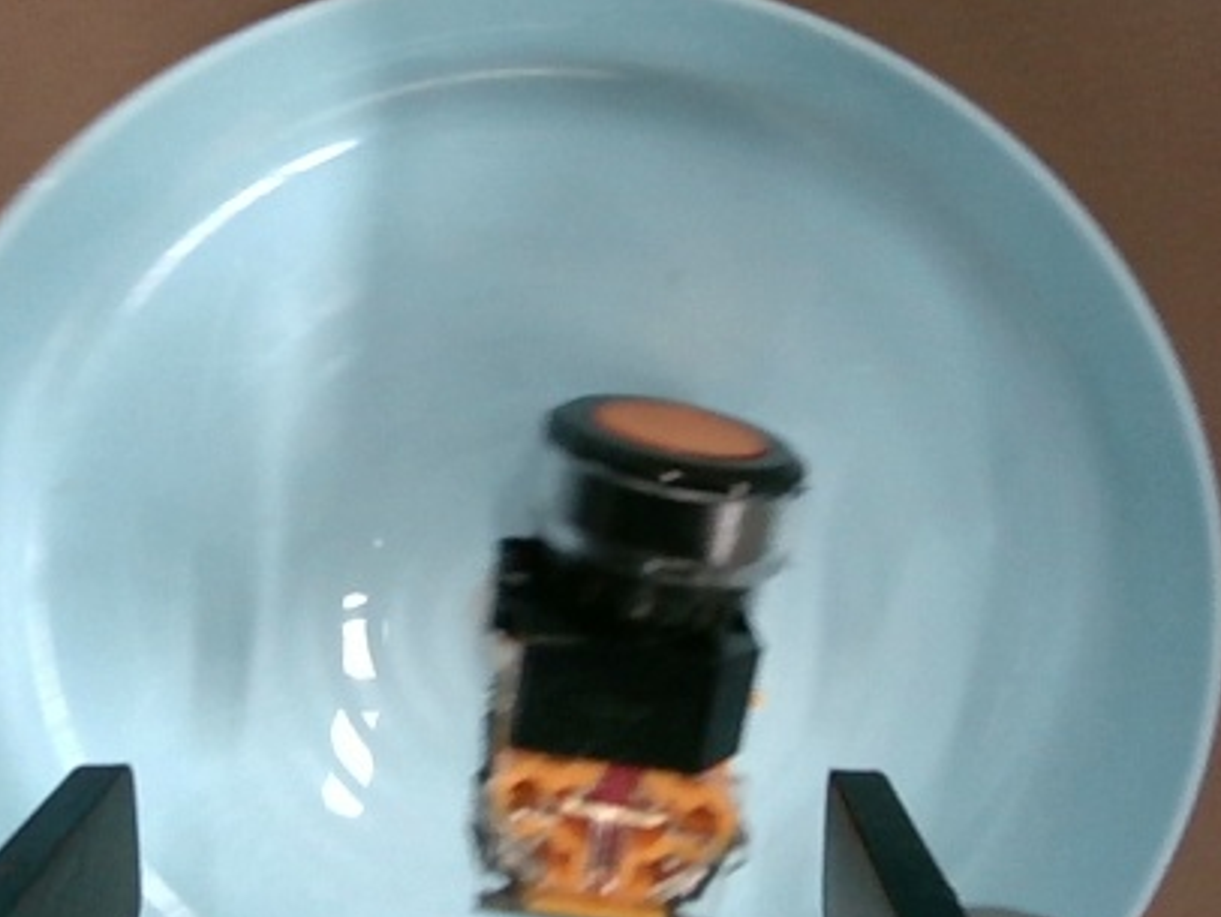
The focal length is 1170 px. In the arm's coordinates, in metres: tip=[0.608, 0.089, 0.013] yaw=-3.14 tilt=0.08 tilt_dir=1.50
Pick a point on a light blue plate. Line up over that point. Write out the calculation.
Light blue plate: pixel (209, 440)
Where the gripper would land: (483, 835)
Error right in the picture: about -0.038 m
Error up in the picture: about 0.055 m
Picture right, in the arm's axes = (cos(yaw), sin(yaw)) = (cos(-3.14), sin(-3.14)) = (-1.000, -0.002)
Picture up, in the arm's axes = (-sin(yaw), cos(yaw)) = (0.002, -1.000)
Move = error right * picture right + error up * picture up = -0.038 * (-1.000, -0.002) + 0.055 * (0.002, -1.000) = (0.038, -0.055) m
New position = tip + move = (0.608, 0.089) + (0.038, -0.055) = (0.646, 0.034) m
Length of the move = sqrt(0.038^2 + (-0.055)^2) = 0.067 m
Lined up already (within 0.02 m)? 0.067 >= 0.02, so no
